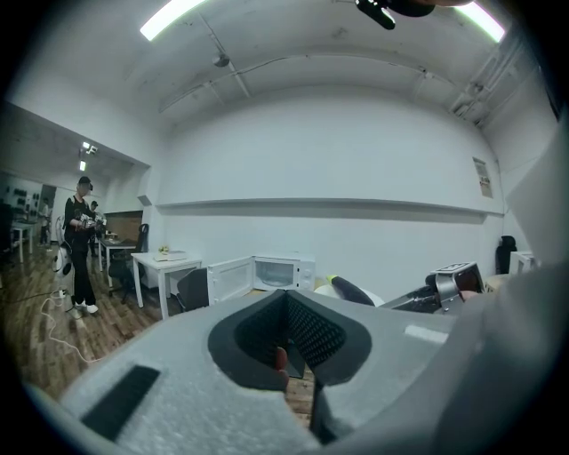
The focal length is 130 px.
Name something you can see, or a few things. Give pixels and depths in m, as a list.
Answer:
- eggplant (351, 289): 0.234 m

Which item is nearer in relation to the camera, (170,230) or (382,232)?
(382,232)

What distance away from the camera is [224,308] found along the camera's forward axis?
7.3 cm

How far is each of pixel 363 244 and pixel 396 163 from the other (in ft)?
2.948

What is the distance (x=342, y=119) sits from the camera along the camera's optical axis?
116.7 cm

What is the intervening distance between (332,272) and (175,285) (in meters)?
2.232

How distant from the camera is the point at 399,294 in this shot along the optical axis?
1.086 meters

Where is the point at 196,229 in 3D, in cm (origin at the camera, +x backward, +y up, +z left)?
(-157.4, -4.3, 117.7)

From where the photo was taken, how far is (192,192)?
1.458 m

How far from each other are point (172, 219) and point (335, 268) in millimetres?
2320

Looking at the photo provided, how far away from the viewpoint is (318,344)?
0.066 m

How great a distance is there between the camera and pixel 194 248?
1.559 metres

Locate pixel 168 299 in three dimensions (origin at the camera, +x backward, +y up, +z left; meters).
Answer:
(-1.522, -1.138, 1.807)

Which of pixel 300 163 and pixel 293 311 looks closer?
pixel 293 311

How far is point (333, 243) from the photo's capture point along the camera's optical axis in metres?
1.269

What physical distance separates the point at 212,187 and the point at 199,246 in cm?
76.8

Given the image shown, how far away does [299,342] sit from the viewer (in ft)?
0.268

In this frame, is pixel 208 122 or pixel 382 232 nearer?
pixel 382 232
